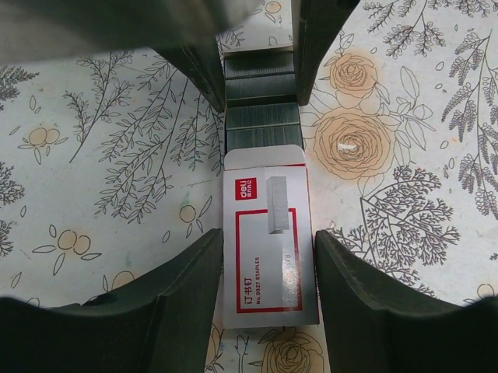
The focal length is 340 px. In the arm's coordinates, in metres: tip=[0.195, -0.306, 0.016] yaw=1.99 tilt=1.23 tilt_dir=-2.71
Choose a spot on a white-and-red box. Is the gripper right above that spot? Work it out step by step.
White-and-red box: at (269, 299)
Going straight down, the gripper lands at: (269, 232)
Offset right in the picture ≈ 0.001 m
Offset up in the picture ≈ -0.029 m
Picture right, in the arm's axes = (cos(yaw), sin(yaw)) = (cos(1.99), sin(1.99)) = (-0.407, 0.913)
Picture up, in the arm's axes = (-sin(yaw), cos(yaw)) = (-0.913, -0.407)
Move = offset right × picture right + offset up × picture up = 0.001 × (-0.407, 0.913) + (-0.029) × (-0.913, -0.407) = (0.026, 0.013) m
Target = tip + move = (0.195, -0.306) + (0.026, 0.013) = (0.221, -0.293) m
Distance to move = √(0.026² + 0.013²) = 0.029 m
Lined up (within 0.02 m)? 0.029 ≥ 0.02, so no
